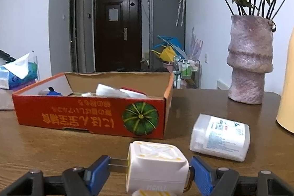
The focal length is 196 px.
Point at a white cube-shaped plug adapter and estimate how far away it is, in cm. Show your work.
Location: (157, 169)
Endpoints: (127, 168), (188, 172)
Apparent span = sqrt((188 - 127)^2 + (172 - 168)^2) = 61 px
Actual span: about 3.8 cm
Distance from the camera = focal length * actual span / apparent span = 196 * 3.8 / 61 = 12.2 cm
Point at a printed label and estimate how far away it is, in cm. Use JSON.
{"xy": [220, 137], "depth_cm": 25.7}
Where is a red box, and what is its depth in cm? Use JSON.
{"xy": [90, 118], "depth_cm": 33.0}
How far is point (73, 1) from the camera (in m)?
3.203
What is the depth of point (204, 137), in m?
0.266
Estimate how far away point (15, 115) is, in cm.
41.8
